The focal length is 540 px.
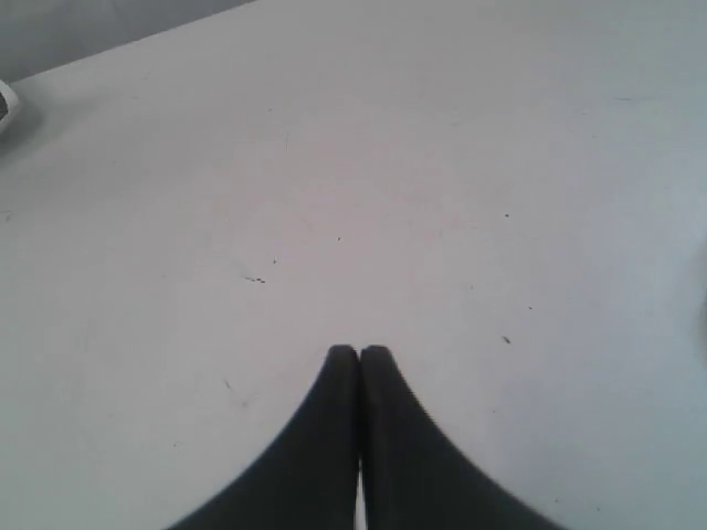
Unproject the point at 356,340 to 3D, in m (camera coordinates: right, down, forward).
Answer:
(0.002, 0.046, 0.251)

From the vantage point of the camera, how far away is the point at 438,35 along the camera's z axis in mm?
461

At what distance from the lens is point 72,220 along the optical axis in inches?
15.04

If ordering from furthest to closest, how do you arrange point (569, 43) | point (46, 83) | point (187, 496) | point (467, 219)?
1. point (46, 83)
2. point (569, 43)
3. point (467, 219)
4. point (187, 496)

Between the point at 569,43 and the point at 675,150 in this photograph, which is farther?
the point at 569,43

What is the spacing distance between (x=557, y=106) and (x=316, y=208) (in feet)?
0.543

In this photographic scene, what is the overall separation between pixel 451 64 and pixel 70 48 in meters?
0.453

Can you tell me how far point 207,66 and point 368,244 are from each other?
322mm

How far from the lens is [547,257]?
259 millimetres

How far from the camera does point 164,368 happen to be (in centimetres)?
26.6

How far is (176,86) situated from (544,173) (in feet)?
1.166

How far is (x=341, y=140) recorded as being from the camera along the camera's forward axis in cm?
37.5

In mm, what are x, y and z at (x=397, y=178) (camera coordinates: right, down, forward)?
(28, -38, 330)

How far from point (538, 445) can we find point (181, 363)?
165 millimetres

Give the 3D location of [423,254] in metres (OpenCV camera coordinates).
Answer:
(0.037, 0.007, 0.279)

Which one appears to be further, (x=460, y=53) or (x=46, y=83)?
(x=46, y=83)

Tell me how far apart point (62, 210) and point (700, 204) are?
396mm

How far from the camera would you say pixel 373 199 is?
0.321 m

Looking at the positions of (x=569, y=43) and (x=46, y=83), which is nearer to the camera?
(x=569, y=43)

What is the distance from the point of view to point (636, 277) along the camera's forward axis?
0.240 m

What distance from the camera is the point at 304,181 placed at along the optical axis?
1.150ft

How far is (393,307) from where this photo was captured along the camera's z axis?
25.9 centimetres

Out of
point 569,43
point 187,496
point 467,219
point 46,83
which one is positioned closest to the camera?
point 187,496
